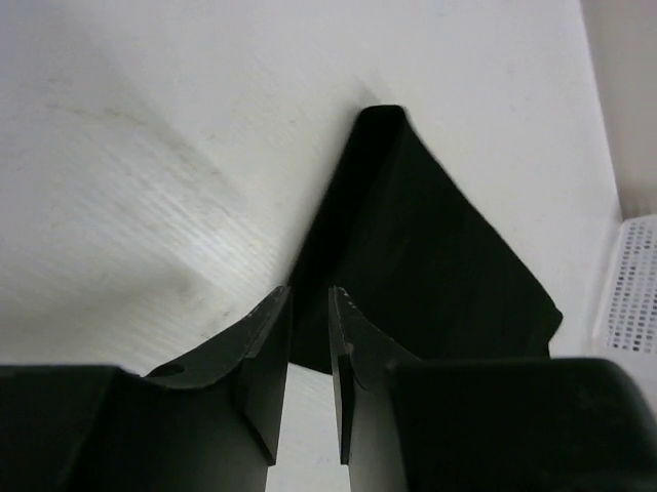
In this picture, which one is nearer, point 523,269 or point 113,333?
point 113,333

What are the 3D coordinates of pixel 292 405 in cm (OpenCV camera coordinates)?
(-1.6, 8.4, 21.7)

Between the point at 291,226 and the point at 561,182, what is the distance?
0.42m

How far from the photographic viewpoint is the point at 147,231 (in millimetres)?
156

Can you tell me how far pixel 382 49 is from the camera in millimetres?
240

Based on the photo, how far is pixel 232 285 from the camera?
18.5 centimetres

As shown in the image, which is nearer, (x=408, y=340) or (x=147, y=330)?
(x=147, y=330)

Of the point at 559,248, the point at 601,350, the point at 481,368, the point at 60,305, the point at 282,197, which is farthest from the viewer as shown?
the point at 601,350

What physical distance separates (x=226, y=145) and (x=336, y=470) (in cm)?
20.3

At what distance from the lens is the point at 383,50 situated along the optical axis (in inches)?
9.47

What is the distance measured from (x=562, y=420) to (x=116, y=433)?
0.132 feet

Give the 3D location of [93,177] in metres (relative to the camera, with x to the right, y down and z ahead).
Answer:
(-0.081, -0.026, 0.142)

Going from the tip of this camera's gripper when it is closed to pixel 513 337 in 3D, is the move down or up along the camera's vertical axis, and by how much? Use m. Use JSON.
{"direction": "down", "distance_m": 0.074}

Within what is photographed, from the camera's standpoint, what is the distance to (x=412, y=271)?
0.28 metres

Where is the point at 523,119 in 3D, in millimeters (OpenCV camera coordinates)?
(199, -130, 391)

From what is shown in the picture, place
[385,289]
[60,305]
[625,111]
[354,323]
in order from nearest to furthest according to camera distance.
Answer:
[354,323]
[60,305]
[385,289]
[625,111]

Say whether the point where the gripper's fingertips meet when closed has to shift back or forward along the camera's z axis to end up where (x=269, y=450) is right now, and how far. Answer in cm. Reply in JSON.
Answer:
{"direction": "back", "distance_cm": 3.7}

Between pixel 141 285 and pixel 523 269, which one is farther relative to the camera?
pixel 523 269

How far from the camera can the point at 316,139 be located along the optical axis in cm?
21.1

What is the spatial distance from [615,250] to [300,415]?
750 millimetres

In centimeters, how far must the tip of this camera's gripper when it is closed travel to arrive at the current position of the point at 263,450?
5.8

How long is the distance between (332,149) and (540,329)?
386mm

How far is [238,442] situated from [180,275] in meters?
0.10

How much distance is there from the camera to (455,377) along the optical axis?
0.03m

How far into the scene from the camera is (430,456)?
3.4cm

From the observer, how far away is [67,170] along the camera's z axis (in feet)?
0.45

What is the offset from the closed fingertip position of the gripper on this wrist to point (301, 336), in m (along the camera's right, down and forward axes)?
(-0.006, 0.029, 0.065)
